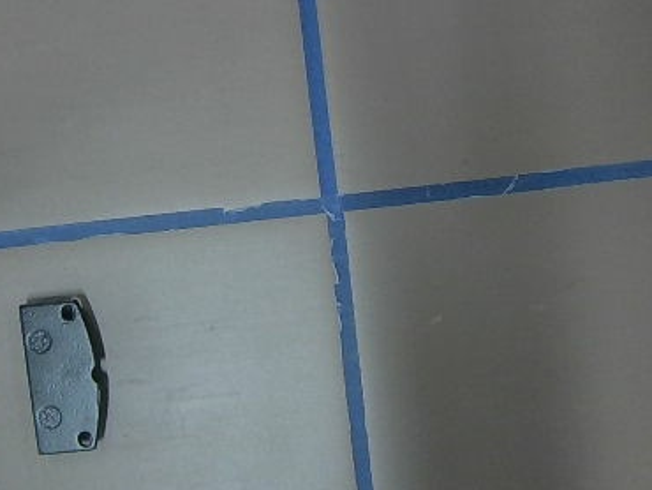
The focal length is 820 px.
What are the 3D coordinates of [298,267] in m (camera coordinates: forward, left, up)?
(0.475, 0.016, -0.013)

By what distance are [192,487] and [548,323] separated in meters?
0.231

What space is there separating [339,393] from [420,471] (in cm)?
6.7

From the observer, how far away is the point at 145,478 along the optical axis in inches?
19.40

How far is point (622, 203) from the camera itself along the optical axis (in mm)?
462

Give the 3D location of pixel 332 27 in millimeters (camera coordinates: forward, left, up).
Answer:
(460, -4, 123)

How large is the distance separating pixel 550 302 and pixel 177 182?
0.744 ft

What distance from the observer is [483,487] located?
483mm

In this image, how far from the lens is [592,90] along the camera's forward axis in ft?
1.498

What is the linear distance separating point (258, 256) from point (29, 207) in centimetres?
13.6

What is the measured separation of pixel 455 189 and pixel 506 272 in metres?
0.056

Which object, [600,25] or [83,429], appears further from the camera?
[83,429]

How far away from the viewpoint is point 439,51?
0.459 metres

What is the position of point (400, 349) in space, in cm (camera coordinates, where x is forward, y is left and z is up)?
(47.7, -4.4, -6.1)

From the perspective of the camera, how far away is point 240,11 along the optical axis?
462mm

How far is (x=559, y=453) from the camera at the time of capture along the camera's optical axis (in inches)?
18.86

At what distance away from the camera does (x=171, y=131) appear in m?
0.471

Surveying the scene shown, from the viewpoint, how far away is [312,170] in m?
0.469

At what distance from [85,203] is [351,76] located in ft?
0.559
